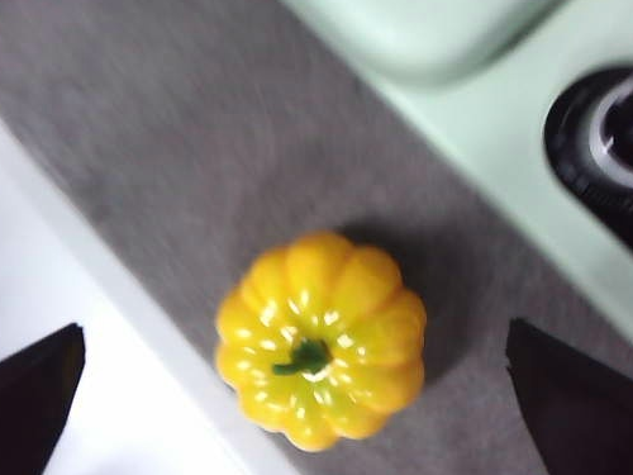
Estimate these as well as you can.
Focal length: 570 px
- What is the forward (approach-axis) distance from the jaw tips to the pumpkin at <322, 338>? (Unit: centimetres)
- 7.7 cm
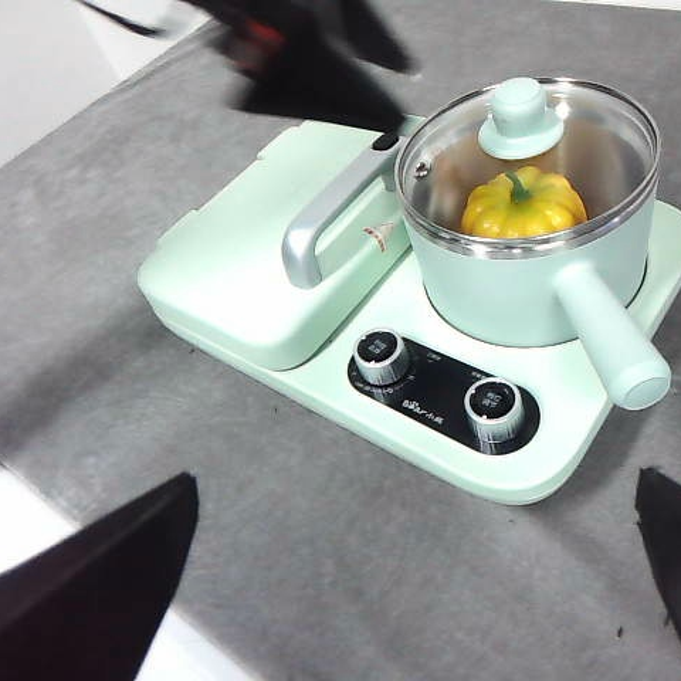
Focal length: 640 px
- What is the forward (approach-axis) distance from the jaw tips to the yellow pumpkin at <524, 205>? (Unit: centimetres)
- 31.3 cm
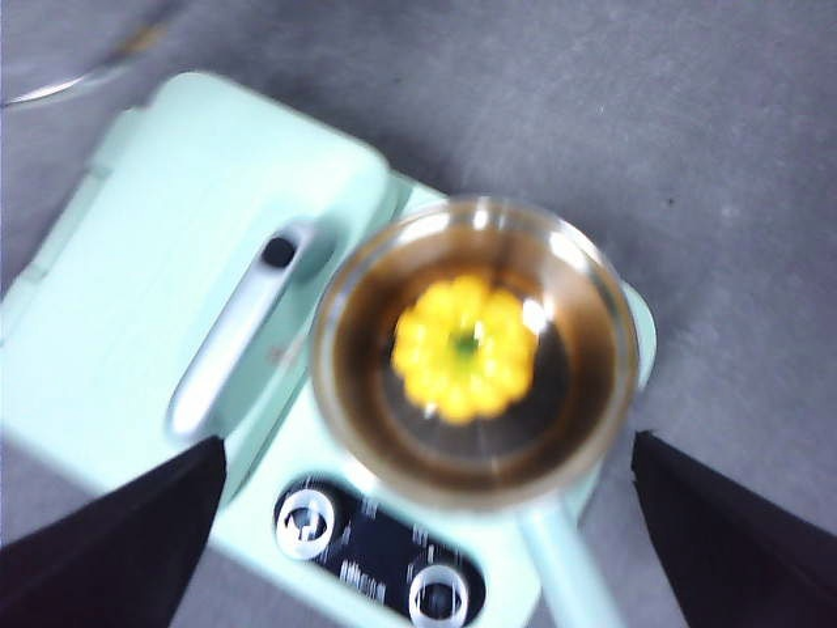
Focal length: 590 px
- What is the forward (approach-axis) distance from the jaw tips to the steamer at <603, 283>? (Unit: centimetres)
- 14.7 cm
